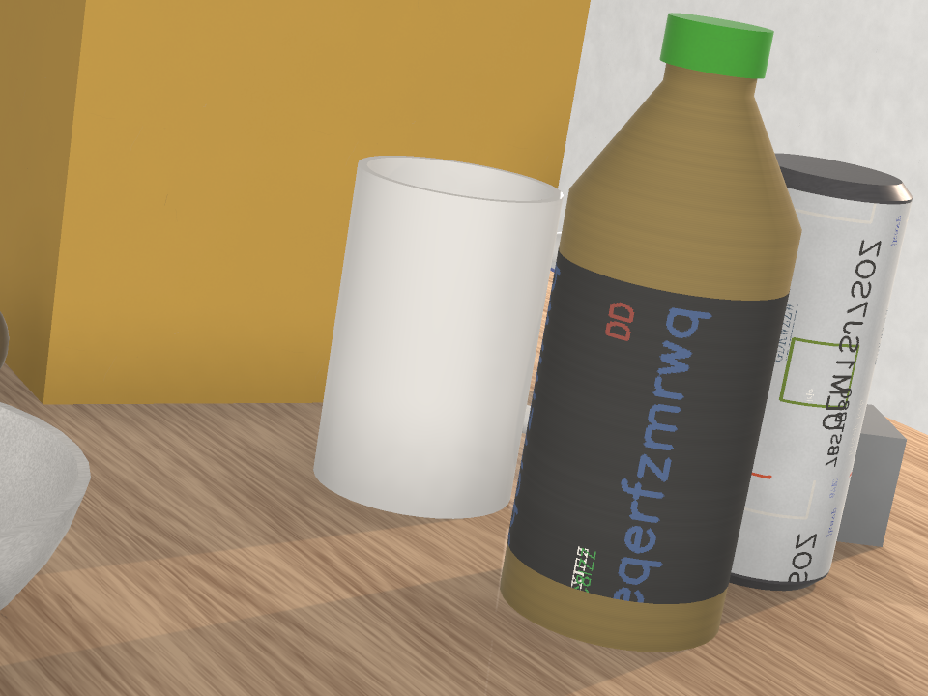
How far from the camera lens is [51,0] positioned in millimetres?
666

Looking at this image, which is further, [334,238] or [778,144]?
[778,144]

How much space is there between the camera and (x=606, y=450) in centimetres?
52.8

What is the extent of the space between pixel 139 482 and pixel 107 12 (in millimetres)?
161

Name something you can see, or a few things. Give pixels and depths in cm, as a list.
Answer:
- bottle (656, 359): 51.8 cm

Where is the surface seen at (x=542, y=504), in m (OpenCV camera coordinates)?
(0.023, 0.045, 0.544)

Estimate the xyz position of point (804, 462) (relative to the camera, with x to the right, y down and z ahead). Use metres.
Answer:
(0.107, 0.036, 0.591)

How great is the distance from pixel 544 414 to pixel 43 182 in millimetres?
229

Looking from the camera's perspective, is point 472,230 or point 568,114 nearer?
point 472,230

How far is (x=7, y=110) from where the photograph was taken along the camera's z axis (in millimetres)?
711

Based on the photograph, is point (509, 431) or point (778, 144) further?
point (778, 144)

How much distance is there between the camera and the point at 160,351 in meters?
0.686

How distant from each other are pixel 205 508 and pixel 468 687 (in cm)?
13.3

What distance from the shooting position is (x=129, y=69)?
2.127 ft

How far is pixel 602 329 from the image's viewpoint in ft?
1.715

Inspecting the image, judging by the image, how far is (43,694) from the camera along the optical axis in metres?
0.458

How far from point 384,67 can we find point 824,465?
22.5 cm

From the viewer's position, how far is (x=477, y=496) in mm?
626
